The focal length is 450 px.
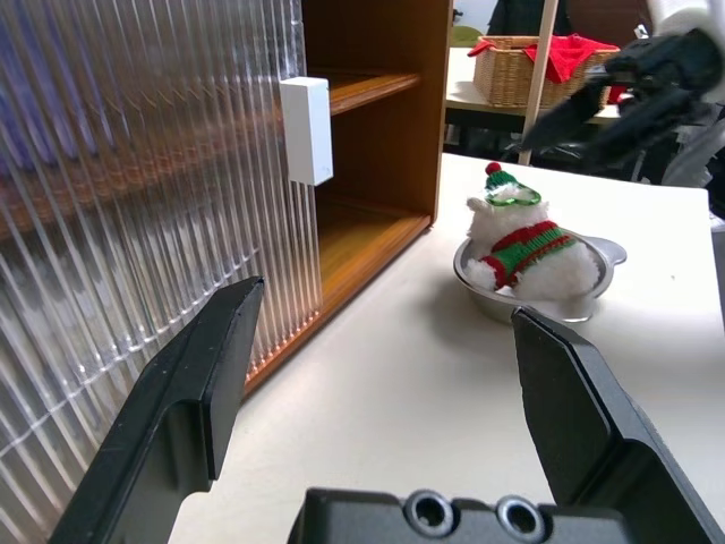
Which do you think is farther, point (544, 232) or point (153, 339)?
point (544, 232)

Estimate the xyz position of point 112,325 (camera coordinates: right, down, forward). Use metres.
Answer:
(-0.109, 0.023, 0.193)

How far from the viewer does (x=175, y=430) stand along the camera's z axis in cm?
6.8

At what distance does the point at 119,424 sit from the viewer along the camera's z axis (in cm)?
6.5

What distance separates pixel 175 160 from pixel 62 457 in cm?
13.9

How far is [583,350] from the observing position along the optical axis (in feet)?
0.278

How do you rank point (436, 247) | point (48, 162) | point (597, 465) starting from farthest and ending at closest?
point (436, 247) → point (48, 162) → point (597, 465)

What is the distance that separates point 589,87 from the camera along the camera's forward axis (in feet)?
1.039

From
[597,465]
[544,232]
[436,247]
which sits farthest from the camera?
[436,247]

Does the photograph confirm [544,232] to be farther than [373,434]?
Yes

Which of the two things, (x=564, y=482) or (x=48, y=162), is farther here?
(x=48, y=162)

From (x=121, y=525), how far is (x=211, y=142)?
0.599 feet

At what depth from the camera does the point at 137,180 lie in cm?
18.3

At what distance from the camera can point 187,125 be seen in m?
0.196

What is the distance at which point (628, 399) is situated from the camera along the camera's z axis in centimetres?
7.5

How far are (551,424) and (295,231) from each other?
0.701 ft

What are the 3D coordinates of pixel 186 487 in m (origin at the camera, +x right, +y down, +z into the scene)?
(-0.030, 0.036, 0.075)

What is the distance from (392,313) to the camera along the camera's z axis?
1.228 feet

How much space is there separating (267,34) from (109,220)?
11.8cm

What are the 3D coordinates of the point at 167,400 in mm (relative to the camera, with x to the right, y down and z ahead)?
(-29, 19, 67)

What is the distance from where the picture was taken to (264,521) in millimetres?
230

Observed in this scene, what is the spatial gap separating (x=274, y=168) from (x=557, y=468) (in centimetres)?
20.8

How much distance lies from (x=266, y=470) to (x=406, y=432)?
0.085 metres
